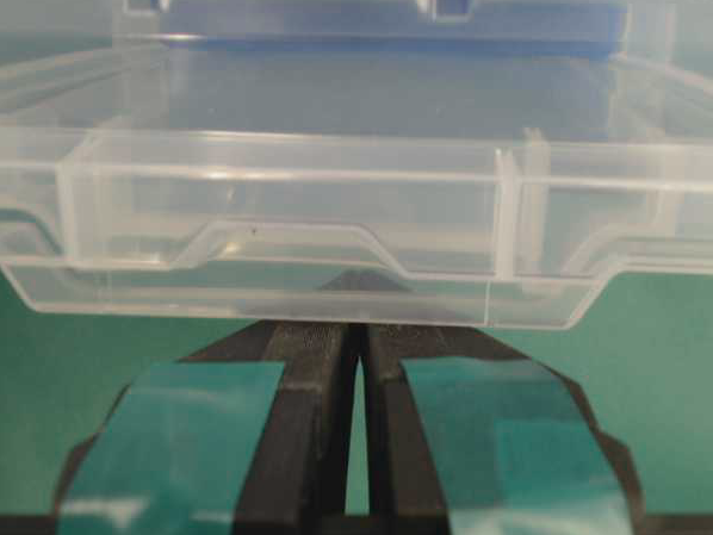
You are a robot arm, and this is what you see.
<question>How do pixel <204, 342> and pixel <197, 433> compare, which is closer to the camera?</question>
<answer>pixel <197, 433></answer>
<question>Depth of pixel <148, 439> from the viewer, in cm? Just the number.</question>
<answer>7.5</answer>
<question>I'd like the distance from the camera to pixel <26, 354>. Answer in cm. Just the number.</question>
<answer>32.0</answer>
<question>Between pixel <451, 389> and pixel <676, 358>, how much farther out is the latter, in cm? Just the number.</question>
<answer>20.7</answer>
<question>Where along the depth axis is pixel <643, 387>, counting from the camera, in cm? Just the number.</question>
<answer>29.8</answer>
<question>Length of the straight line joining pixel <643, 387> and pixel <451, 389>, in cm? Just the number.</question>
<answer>23.7</answer>
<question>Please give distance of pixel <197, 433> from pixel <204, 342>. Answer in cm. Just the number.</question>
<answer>23.9</answer>
